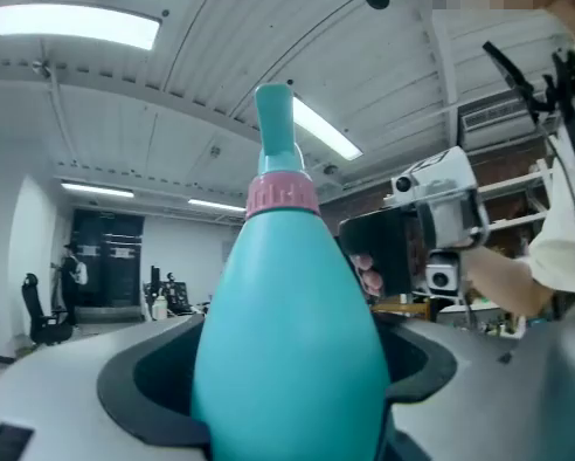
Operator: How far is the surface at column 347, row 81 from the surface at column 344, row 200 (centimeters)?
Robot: 249.8
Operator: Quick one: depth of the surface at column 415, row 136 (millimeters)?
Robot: 2222
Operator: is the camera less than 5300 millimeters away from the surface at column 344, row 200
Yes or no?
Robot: yes
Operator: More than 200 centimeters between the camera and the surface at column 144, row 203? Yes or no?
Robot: yes
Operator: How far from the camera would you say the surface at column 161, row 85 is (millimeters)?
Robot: 1234
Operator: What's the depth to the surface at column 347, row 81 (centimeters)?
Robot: 144.0
